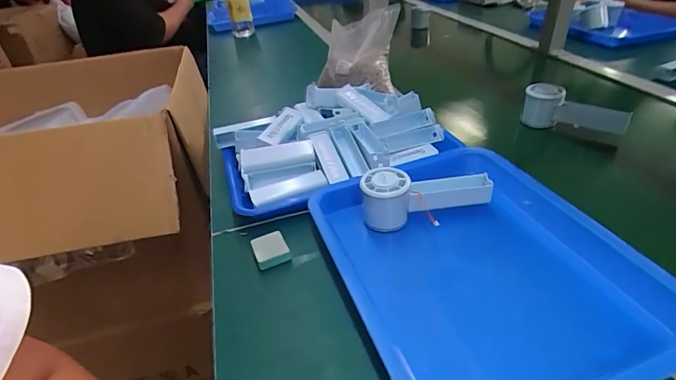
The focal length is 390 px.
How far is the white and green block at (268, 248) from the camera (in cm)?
44.7
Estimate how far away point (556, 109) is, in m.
0.596
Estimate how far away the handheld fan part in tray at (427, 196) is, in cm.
46.0
